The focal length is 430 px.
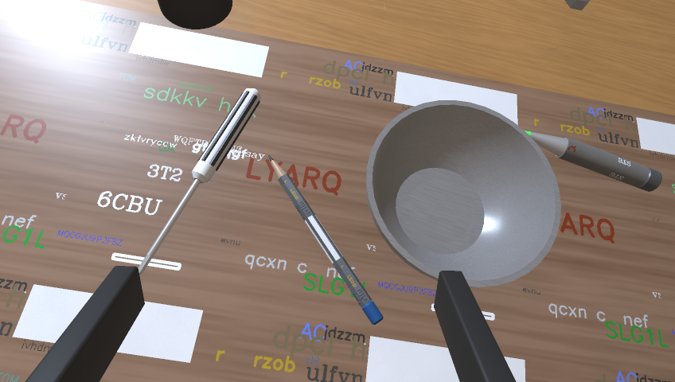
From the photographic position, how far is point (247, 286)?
0.22 metres

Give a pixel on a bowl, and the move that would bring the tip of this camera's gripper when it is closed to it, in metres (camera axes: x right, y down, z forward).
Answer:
[462, 192], offset (0.091, -0.033, 0.101)

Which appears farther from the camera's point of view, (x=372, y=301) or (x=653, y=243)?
(x=653, y=243)

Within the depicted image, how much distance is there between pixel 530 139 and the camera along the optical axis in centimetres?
23.0

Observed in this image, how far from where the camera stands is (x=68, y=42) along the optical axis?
26.6 cm

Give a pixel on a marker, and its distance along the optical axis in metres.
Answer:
(600, 161), 0.265 metres

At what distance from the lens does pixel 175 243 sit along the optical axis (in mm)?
228

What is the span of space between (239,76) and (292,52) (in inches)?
1.54

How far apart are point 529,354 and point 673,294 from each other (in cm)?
10.1

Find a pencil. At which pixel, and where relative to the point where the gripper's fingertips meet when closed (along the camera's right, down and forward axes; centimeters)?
(328, 245), offset (1.2, -0.5, 7.6)

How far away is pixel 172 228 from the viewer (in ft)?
0.76

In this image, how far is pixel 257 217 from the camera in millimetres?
239

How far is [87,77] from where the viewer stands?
25.8 centimetres

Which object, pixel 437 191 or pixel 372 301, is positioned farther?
pixel 437 191

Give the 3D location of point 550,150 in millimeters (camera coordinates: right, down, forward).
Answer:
(135, -26, 272)

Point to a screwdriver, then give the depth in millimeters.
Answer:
[212, 157], 237 millimeters

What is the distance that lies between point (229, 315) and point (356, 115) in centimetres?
14.0

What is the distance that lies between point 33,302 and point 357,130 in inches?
7.64

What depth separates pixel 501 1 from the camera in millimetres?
326

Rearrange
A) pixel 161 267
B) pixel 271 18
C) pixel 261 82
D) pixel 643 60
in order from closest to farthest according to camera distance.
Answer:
pixel 161 267
pixel 261 82
pixel 271 18
pixel 643 60

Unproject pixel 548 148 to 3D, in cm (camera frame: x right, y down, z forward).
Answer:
(13.3, -2.7, 27.1)
